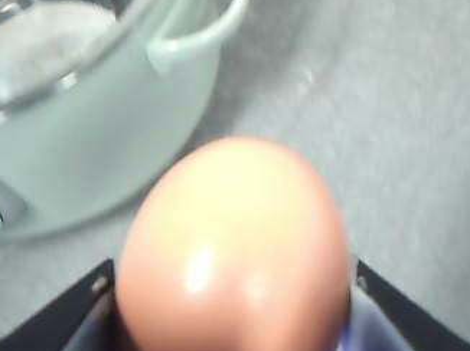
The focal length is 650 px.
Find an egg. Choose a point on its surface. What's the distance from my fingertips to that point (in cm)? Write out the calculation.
Where the fingertips would meet: pixel (229, 275), depth ≈ 13.4 cm
Egg: pixel (234, 268), depth ≈ 10.0 cm
Ahead = object depth - fingertip depth = 10.0 - 13.4 = -3.4 cm
Right of the fingertips ≈ 0.1 cm
Down from the fingertips ≈ -0.8 cm
Total distance = √(ahead² + right² + down²) = √((-3.4)² + 0.1² + (-0.8)²) = 3.5 cm
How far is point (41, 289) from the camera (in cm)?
38.7
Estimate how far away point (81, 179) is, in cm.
33.8
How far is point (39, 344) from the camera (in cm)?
9.3
